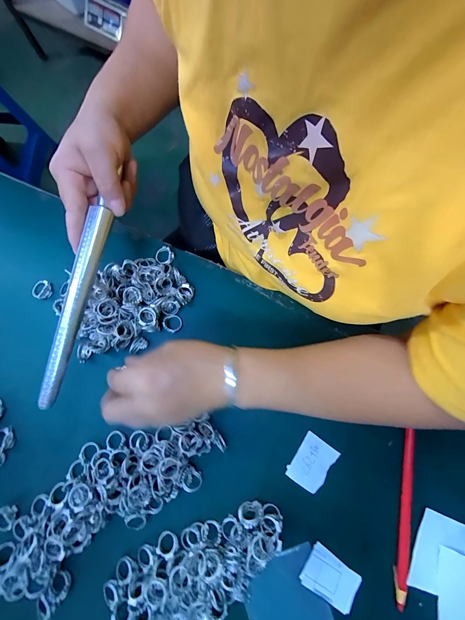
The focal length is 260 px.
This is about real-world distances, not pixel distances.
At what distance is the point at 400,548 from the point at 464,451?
0.124 meters

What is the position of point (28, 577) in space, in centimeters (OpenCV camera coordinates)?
(-19.5, 25.5, 24.9)

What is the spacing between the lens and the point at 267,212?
211 millimetres

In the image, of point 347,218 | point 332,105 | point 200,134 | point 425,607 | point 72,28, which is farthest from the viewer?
point 72,28

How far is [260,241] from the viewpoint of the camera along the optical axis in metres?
0.235

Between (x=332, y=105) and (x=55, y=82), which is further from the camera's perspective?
(x=55, y=82)

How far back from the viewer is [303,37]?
0.125 m

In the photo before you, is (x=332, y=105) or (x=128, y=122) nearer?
(x=332, y=105)

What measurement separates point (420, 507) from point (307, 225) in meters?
0.315

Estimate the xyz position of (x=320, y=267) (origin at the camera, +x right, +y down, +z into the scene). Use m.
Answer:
(0.065, -0.032, 0.193)

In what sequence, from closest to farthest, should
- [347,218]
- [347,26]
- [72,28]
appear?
[347,26], [347,218], [72,28]

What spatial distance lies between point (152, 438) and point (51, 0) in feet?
5.333

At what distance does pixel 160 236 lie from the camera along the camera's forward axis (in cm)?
40.4

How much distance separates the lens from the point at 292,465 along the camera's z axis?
286 millimetres

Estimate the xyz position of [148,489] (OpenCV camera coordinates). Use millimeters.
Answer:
(-86, 184, 268)

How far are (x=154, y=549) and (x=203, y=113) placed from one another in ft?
1.338

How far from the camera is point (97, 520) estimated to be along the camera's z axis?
0.266 meters

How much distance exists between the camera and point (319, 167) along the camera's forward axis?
158mm

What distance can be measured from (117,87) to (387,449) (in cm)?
47.2

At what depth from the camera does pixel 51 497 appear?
0.918 ft

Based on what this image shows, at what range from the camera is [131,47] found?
0.266m

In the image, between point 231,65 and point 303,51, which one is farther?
point 231,65

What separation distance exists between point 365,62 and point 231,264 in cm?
24.2
